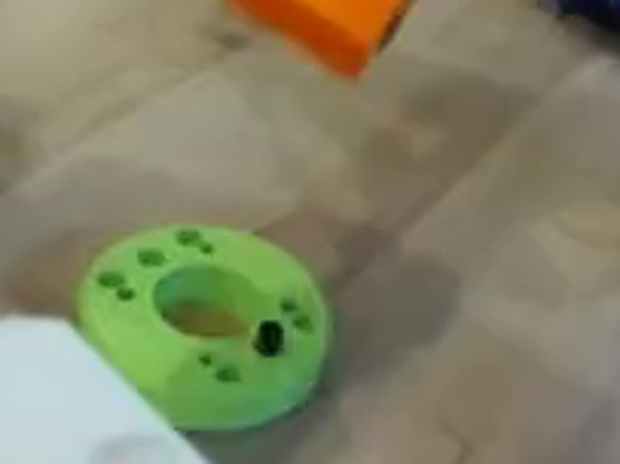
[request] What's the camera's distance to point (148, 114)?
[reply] about 507 millimeters
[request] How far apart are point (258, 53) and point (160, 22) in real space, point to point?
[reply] about 55 millimeters
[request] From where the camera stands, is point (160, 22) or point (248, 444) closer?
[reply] point (248, 444)
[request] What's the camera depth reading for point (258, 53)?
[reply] about 570 millimeters
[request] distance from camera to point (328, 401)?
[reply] about 388 millimeters
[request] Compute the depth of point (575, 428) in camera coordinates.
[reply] about 402 millimeters
